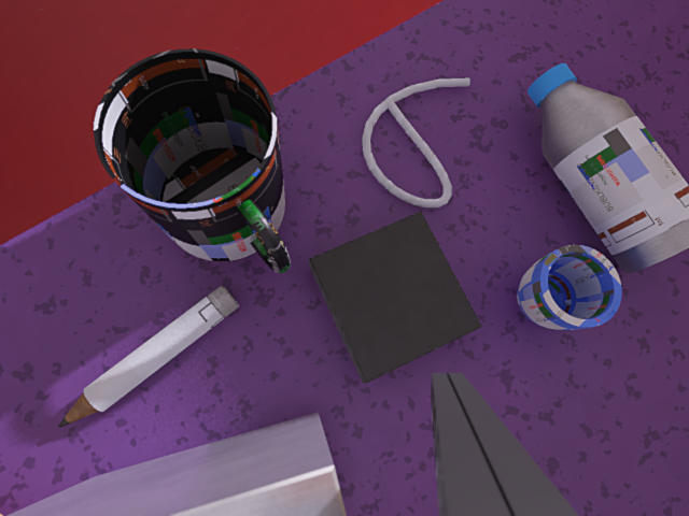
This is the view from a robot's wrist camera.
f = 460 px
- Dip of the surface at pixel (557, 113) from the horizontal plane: 65°
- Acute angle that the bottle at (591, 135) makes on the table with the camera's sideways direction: 61°
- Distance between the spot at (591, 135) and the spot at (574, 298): 10.7 cm
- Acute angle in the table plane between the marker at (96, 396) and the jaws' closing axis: 39°
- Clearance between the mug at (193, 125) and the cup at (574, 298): 14.7 cm
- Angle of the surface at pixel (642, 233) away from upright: 35°
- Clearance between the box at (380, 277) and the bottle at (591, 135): 10.1 cm
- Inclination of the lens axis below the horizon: 75°
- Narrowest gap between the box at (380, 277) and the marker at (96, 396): 5.2 cm
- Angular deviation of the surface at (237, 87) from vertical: 0°
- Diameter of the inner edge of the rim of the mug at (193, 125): 8.3 cm
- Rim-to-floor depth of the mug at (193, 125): 9.9 cm
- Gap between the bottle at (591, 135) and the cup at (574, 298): 2.5 cm
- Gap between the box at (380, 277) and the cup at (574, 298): 3.3 cm
